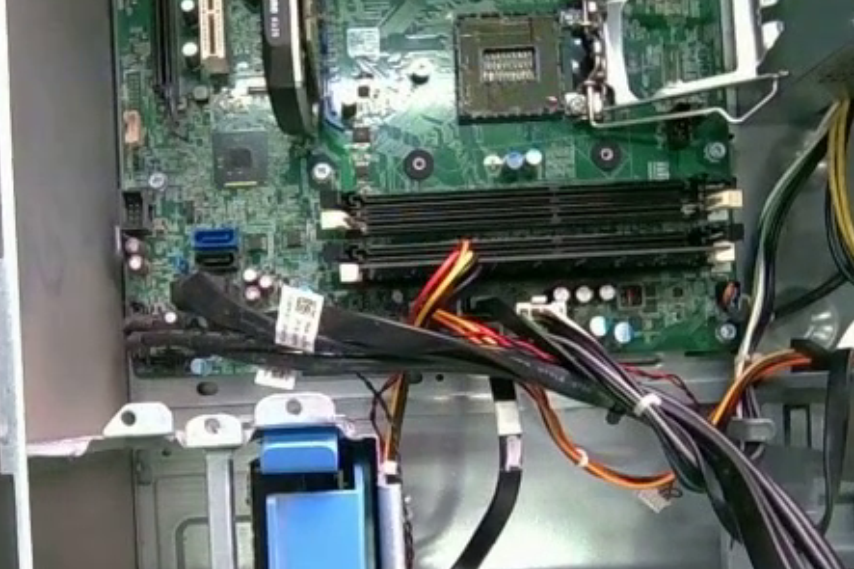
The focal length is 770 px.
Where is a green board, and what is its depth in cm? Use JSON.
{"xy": [386, 37], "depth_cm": 30.6}
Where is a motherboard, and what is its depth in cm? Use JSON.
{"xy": [347, 99], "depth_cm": 30.1}
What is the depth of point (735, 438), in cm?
28.2
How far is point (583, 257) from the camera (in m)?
0.279
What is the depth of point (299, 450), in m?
0.163
